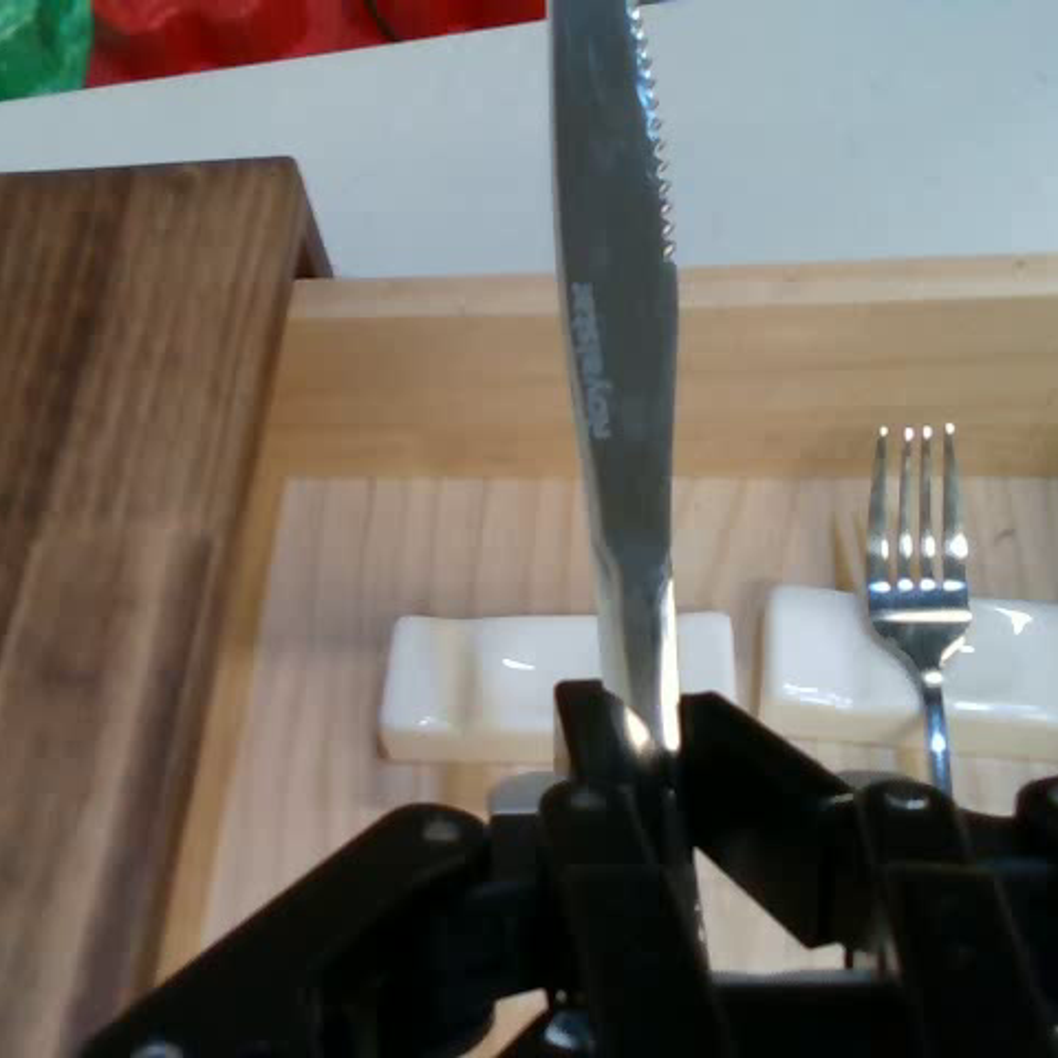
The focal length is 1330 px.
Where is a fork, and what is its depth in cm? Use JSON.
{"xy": [920, 611], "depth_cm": 38.3}
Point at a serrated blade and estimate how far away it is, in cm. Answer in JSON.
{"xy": [611, 192], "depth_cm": 15.5}
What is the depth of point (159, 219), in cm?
40.0
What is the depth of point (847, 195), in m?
0.53
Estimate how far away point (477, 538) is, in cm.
45.2
